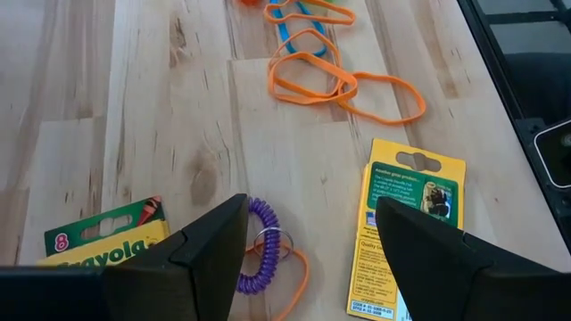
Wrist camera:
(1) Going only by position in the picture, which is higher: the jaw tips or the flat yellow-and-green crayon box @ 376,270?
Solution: the jaw tips
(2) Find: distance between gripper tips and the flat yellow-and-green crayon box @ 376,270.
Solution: 9.3 centimeters
